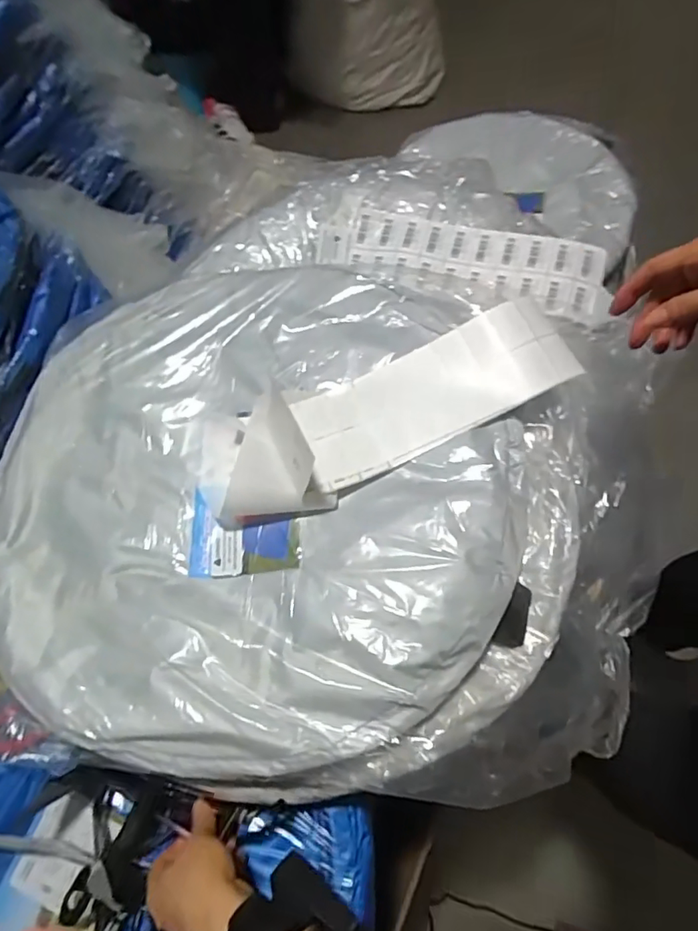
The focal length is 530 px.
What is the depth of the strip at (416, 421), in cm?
53.4
